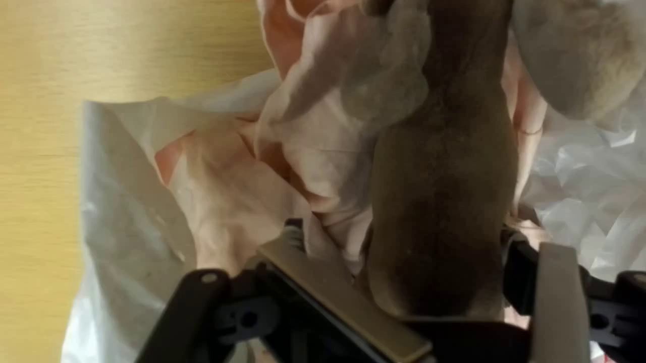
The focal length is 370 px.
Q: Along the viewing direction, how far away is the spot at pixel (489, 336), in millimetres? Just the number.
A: 88
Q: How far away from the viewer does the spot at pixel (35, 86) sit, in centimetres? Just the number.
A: 24.8
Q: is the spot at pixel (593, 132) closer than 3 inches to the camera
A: no
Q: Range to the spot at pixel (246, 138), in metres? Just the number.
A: 0.206
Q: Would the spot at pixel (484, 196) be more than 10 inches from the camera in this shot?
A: no
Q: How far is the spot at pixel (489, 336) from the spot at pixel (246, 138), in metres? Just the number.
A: 0.156
